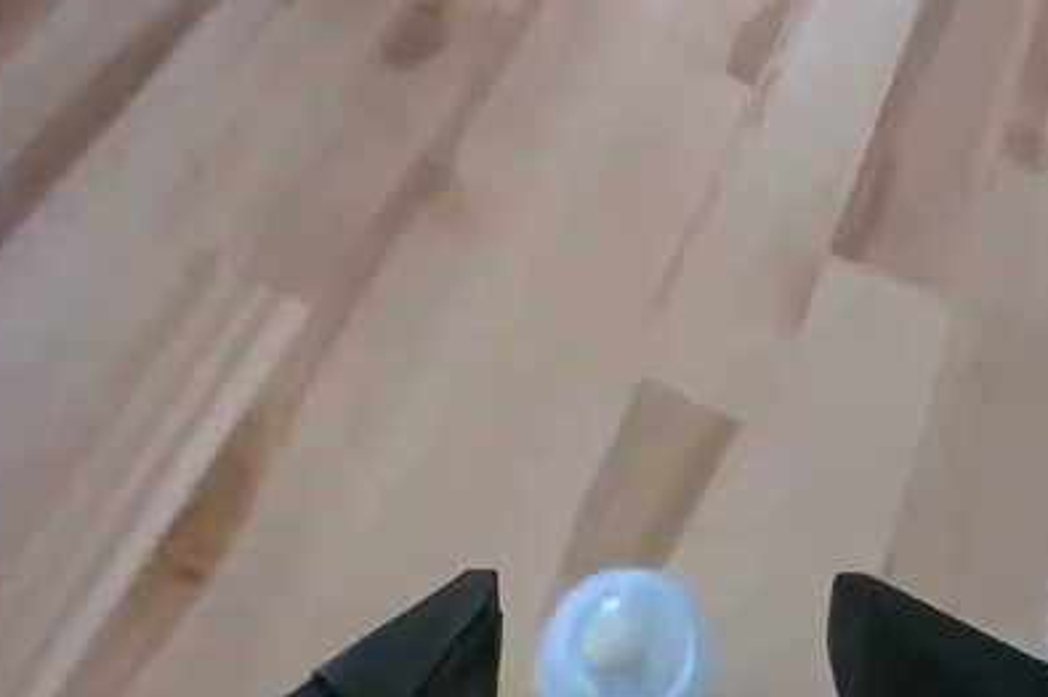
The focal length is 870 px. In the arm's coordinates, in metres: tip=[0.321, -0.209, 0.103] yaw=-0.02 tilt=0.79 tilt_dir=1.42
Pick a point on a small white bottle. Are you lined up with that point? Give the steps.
Small white bottle: at (618, 661)
Going straight down, the gripper lands at: (623, 689)
Error right in the image ≈ -0.001 m
Error up in the image ≈ 0.005 m
Image right, in the arm's axes = (cos(yaw), sin(yaw)) = (cos(-0.02), sin(-0.02)) = (1.000, -0.020)
Image up, in the arm's axes = (-sin(yaw), cos(yaw)) = (0.020, 1.000)
Move = error right × image right + error up × image up = -0.001 × (1.000, -0.020) + 0.005 × (0.020, 1.000) = (-0.001, 0.005) m
Target = tip + move = (0.321, -0.209) + (-0.001, 0.005) = (0.320, -0.204) m
Distance to move = √((-0.001)² + 0.005²) = 0.005 m
Lined up (within 0.02 m)? 0.005 < 0.02, so yes
